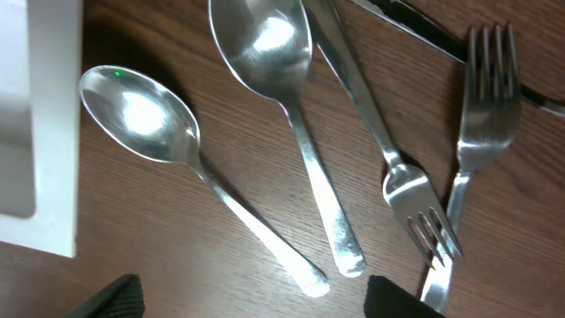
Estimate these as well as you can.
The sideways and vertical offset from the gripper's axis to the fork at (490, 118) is 12 cm to the right and 3 cm up.
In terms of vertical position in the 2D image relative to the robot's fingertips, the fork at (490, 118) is further up.
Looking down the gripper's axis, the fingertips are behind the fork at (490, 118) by 8 cm.
